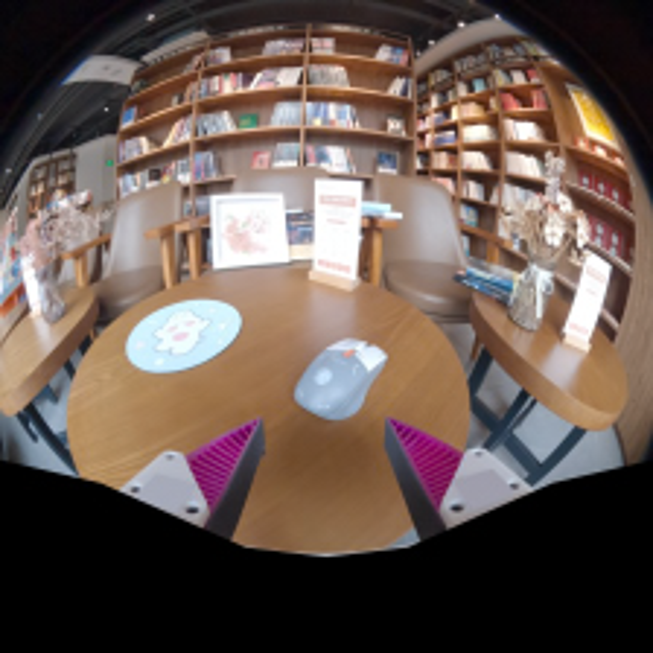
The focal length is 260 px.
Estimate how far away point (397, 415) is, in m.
0.25
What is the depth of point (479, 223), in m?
2.52
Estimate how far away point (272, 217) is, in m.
0.90
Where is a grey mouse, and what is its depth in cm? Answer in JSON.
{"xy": [336, 383], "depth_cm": 24.3}
